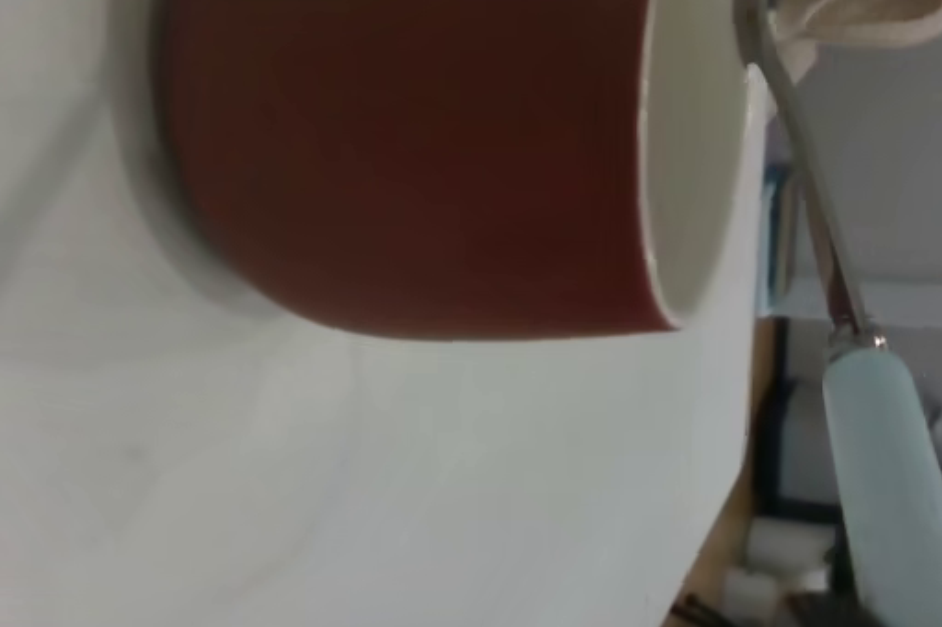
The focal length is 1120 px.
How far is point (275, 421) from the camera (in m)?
0.245
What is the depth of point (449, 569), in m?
0.341
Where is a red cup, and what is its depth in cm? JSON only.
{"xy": [413, 148], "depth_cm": 17.1}
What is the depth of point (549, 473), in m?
0.410
